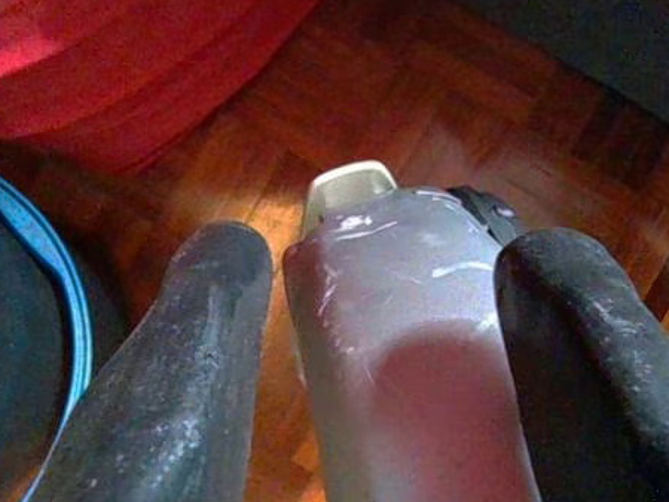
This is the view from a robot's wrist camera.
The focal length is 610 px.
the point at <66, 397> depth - 41 cm
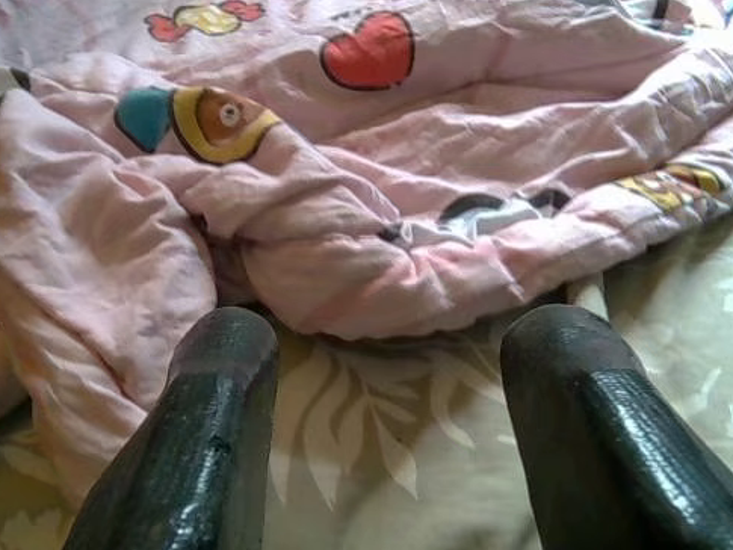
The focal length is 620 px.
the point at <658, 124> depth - 40 cm
